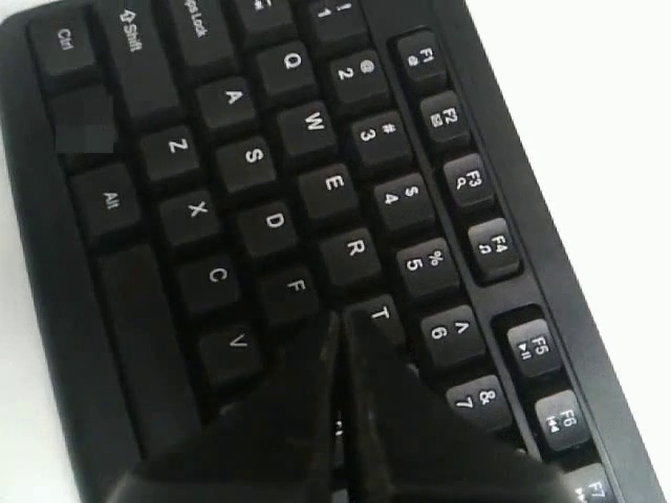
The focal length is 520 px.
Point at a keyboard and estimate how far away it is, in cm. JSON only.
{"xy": [236, 170], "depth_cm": 14.0}
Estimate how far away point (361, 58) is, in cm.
14.6
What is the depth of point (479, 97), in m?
0.147
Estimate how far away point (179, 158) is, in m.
0.141
